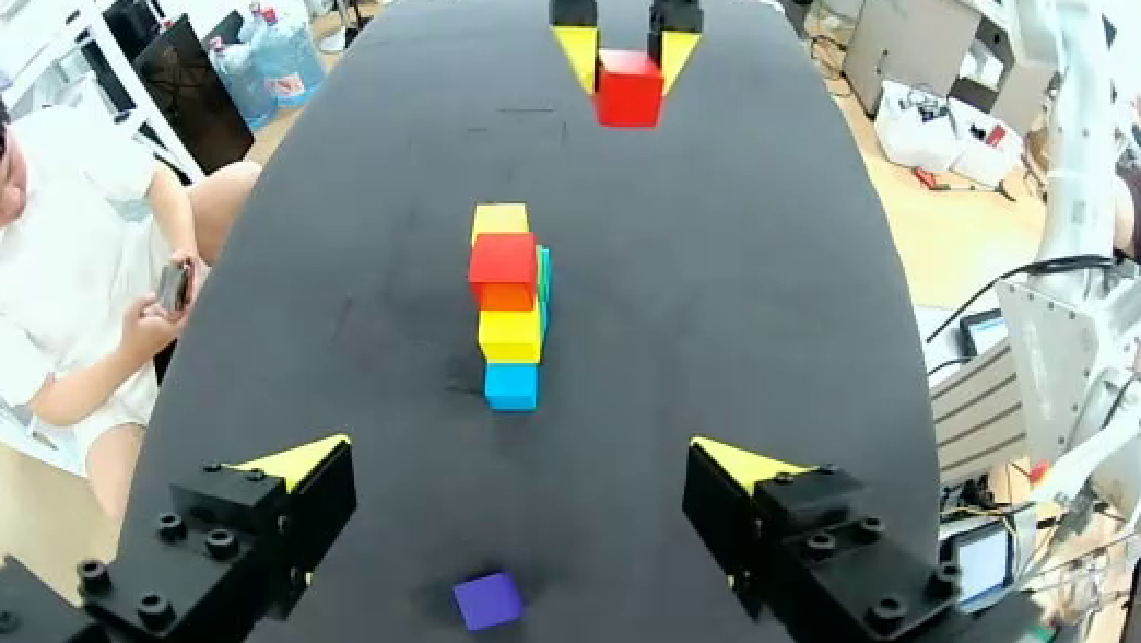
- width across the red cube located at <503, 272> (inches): 1.3
